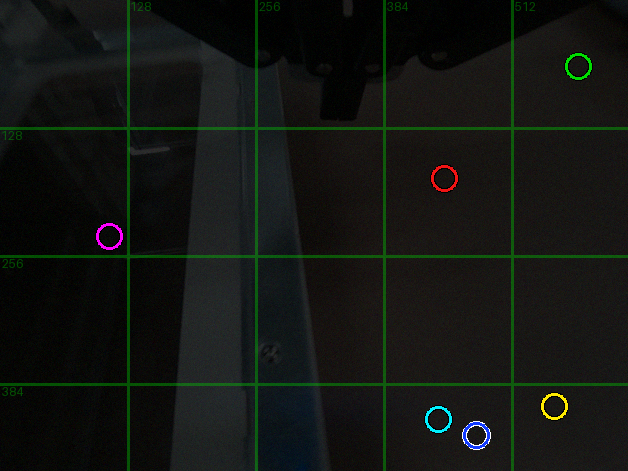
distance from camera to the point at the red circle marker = 18.6 cm.
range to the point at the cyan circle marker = 12.6 cm.
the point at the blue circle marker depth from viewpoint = 12.2 cm.
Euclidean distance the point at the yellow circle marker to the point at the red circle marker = 10.6 cm.
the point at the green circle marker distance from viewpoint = 23.0 cm.
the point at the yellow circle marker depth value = 12.5 cm.
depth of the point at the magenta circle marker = 18.0 cm.
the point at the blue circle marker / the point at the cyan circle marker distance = 1.2 cm.
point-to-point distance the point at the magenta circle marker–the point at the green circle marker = 28.6 cm.
